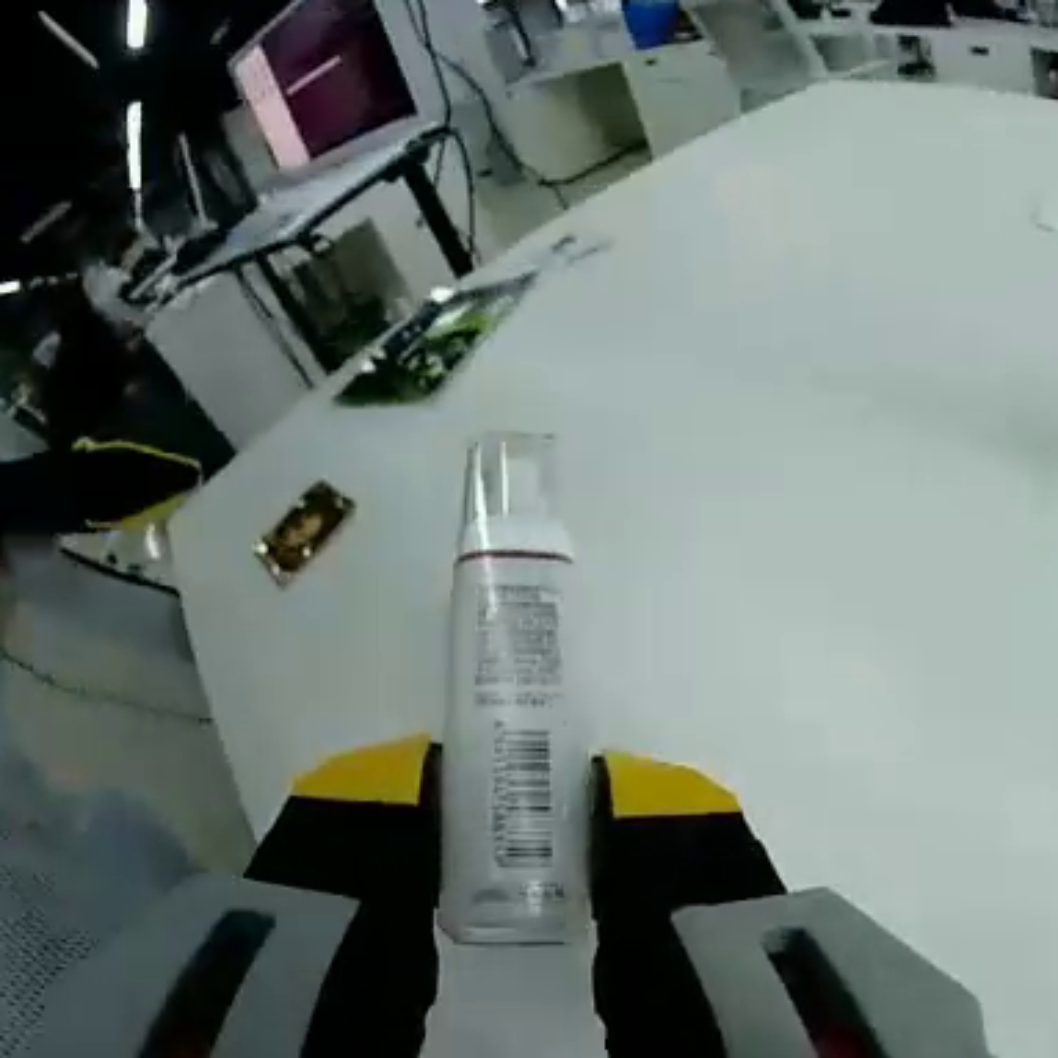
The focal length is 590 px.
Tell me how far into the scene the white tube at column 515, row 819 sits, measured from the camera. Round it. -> 4 inches
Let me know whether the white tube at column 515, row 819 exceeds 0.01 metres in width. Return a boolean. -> True
